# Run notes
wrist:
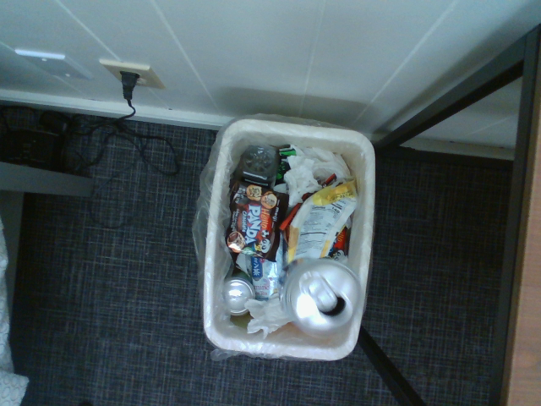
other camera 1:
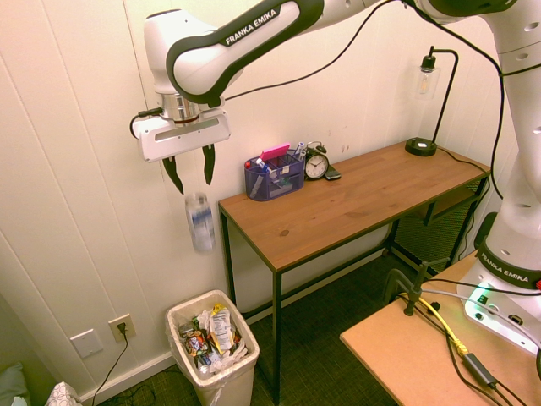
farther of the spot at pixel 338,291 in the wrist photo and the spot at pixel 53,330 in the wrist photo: The spot at pixel 53,330 in the wrist photo
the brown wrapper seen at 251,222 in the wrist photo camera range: 3.0 feet
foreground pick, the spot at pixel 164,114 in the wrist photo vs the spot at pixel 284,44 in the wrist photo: The spot at pixel 284,44 in the wrist photo
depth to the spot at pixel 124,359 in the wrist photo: 4.1 feet
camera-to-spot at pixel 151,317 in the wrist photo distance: 4.1 feet
